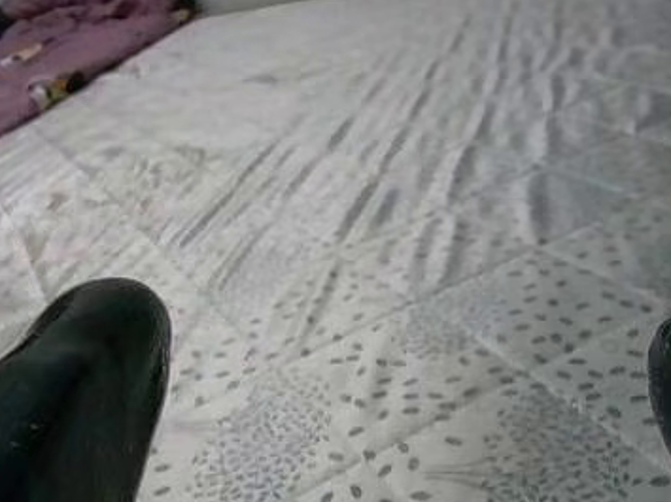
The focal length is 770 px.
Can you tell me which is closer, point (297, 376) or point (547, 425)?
point (547, 425)

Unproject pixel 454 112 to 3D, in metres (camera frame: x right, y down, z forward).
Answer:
(0.120, -0.140, 0.783)

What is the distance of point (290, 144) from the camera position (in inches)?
31.38

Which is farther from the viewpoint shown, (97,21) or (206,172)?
(97,21)

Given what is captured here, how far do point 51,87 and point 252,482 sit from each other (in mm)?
1032

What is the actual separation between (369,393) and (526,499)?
111 mm

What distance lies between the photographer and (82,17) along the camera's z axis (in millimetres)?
1623

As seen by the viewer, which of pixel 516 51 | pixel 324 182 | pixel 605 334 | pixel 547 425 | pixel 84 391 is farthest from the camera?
pixel 516 51

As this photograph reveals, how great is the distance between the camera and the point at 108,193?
79.1 centimetres

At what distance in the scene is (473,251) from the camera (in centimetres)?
52.0

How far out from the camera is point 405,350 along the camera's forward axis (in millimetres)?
434

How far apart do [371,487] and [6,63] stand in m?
1.35

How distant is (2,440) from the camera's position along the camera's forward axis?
6.4 cm

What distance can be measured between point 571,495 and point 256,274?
30.0 cm

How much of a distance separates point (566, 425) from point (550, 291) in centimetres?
12.1

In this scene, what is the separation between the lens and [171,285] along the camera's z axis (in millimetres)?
569

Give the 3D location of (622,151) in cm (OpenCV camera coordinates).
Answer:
(23.3, -8.0, 62.0)

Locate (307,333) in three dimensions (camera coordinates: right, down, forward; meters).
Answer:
(-0.018, 0.051, 0.472)

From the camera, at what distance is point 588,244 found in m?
0.50

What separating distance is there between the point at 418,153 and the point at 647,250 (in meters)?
0.27

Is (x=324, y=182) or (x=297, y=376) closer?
(x=297, y=376)

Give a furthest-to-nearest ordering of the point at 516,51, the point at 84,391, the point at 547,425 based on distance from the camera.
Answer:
the point at 516,51
the point at 547,425
the point at 84,391

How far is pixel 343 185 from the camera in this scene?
670mm
